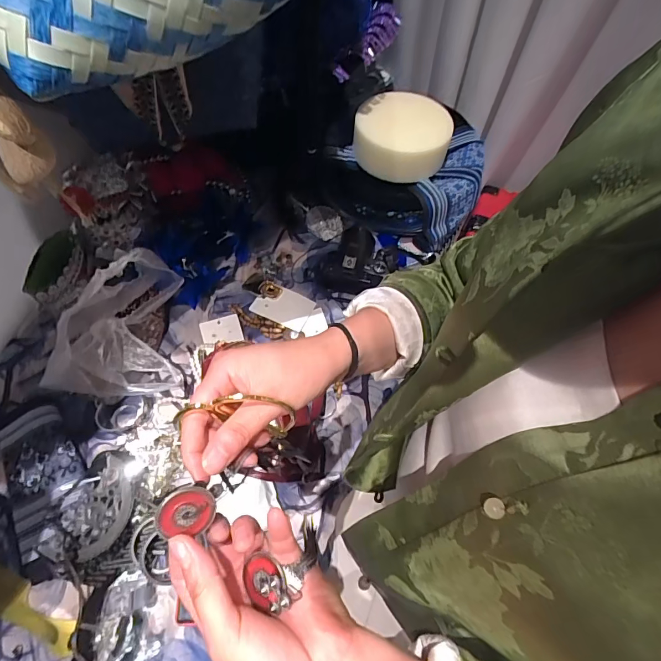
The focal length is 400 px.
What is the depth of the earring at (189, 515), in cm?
23.4
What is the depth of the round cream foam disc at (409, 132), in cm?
71.1
